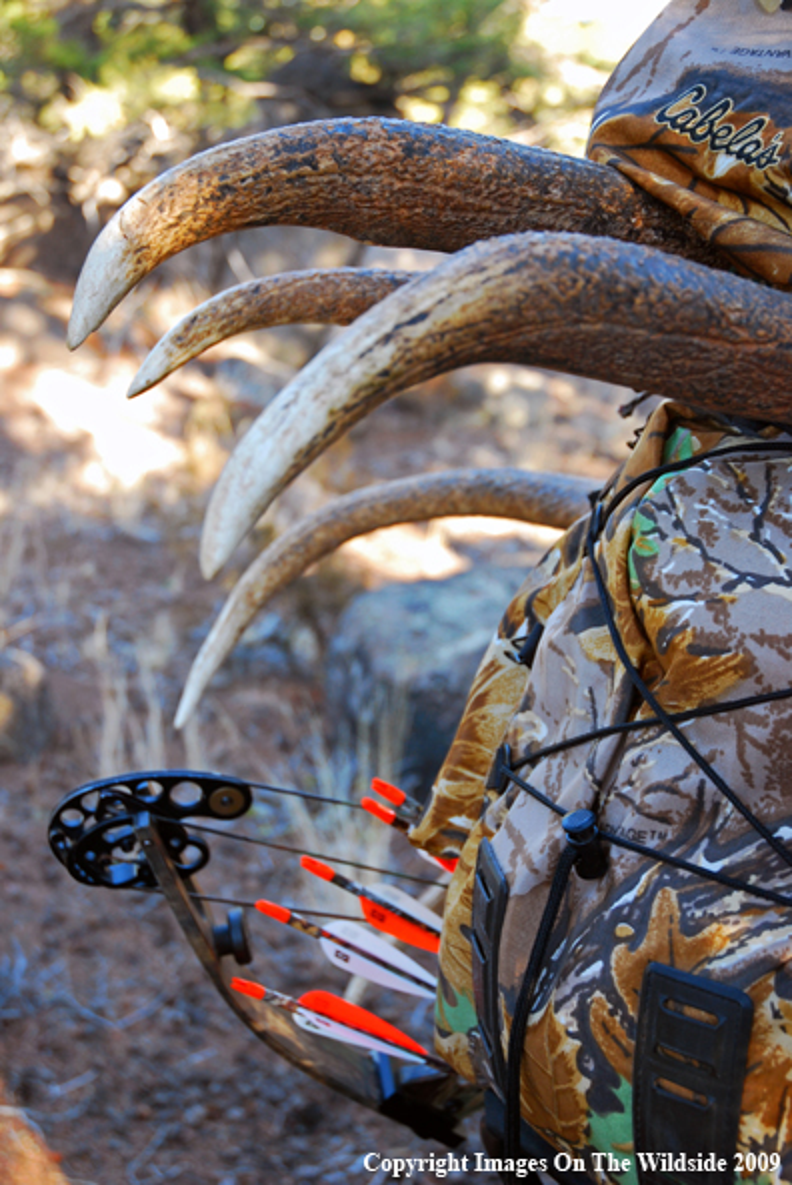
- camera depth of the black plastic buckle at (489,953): 25.7 in
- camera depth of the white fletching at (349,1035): 31.5 in
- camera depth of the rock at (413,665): 60.4 in
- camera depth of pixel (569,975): 24.2 in
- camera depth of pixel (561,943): 24.6 in
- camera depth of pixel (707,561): 23.5 in
